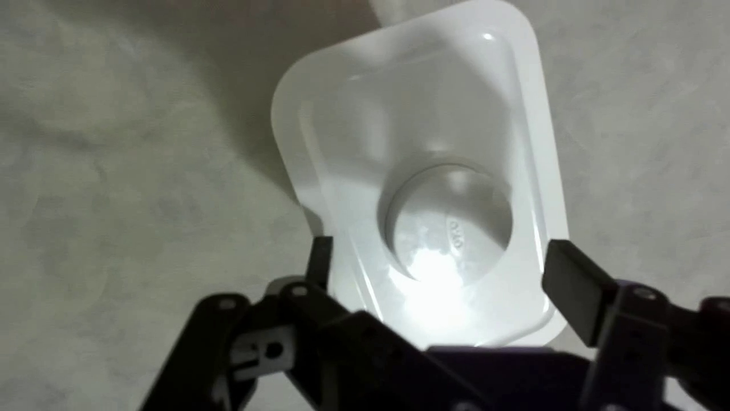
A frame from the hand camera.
How far is the point at 243,220 to the point at 582,91 (cm)? 29.4 cm.
Could you estimate how far the point at 401,351 is from the camera (cm)? 8.7 cm.
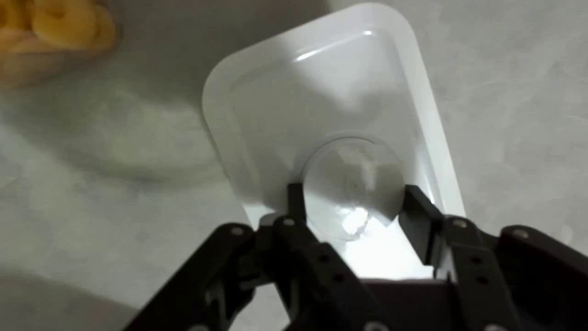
How far is the point at 191,21 to the point at 70,54 (cm)? 8.3 cm.
Could you estimate how far the point at 140,277 is from the camera (cm)? 28.5 cm.
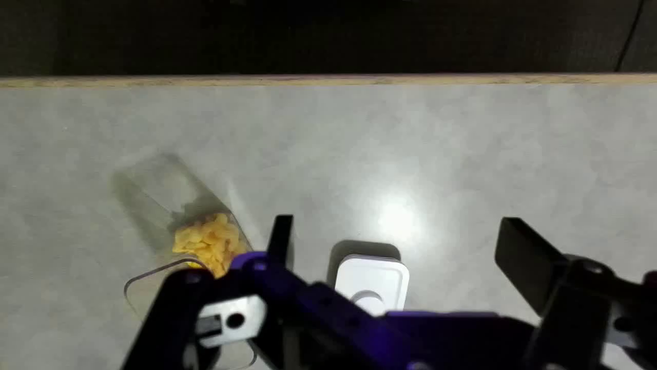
How far is the point at 250,168 to the point at 569,225 (cm)? 48.1 cm.
Could you estimate how far the point at 324,215 is from the camera (cm)? 55.1 cm.
